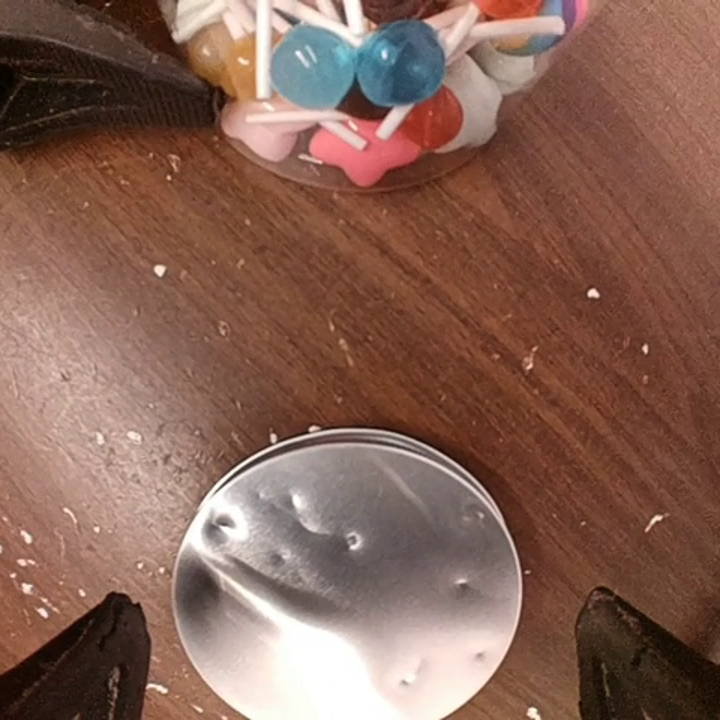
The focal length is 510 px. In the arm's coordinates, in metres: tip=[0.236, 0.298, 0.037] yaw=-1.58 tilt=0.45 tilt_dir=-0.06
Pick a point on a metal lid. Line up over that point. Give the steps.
Metal lid: pixel (347, 584)
Where the gripper would land: (359, 597)
Offset right in the image ≈ -0.003 m
Offset up in the image ≈ 0.004 m
Image right, in the arm's axes = (cos(yaw), sin(yaw)) = (cos(-1.58), sin(-1.58)) = (-0.009, -1.000)
Image up, in the arm's axes = (-sin(yaw), cos(yaw)) = (1.000, -0.009)
Move = offset right × image right + offset up × image up = -0.003 × (-0.009, -1.000) + 0.004 × (1.000, -0.009) = (0.004, 0.003) m
New position = tip + move = (0.236, 0.298) + (0.004, 0.003) = (0.240, 0.301) m
Distance to move = √(0.004² + 0.003²) = 0.005 m
Lined up already (within 0.02 m)? 0.005 < 0.02, so yes
